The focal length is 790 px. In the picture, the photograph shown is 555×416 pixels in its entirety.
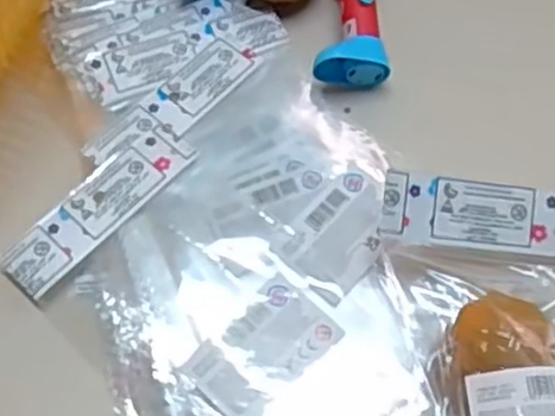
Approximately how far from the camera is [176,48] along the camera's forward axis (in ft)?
1.34

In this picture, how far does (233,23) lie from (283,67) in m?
0.04

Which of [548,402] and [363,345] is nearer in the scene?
[548,402]

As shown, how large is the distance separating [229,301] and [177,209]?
0.05 m

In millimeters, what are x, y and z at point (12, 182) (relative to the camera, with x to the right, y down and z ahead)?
(-129, -12, 385)

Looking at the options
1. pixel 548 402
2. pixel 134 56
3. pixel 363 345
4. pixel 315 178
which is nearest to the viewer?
pixel 548 402

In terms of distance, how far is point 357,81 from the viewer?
0.40m

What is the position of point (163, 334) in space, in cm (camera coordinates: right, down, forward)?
(-4.9, 5.4, 33.6)

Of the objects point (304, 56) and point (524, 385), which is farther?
point (304, 56)

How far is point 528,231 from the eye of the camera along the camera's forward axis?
1.099 ft

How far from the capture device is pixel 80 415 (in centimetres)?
32.9

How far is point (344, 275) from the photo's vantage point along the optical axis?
1.136 feet

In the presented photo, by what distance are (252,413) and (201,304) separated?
5.2 centimetres

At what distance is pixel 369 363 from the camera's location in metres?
0.33

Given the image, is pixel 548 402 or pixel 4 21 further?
pixel 4 21

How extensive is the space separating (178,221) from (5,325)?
0.09 meters

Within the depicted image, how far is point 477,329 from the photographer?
30.0 centimetres

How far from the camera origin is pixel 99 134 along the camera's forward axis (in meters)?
0.38

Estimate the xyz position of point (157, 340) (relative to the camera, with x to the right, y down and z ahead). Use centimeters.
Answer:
(-5.1, 5.7, 33.6)

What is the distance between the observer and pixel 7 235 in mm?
372

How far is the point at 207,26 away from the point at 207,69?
0.03 m

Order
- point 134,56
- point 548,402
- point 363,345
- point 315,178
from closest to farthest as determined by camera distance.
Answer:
point 548,402, point 363,345, point 315,178, point 134,56

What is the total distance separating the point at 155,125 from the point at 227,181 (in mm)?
48
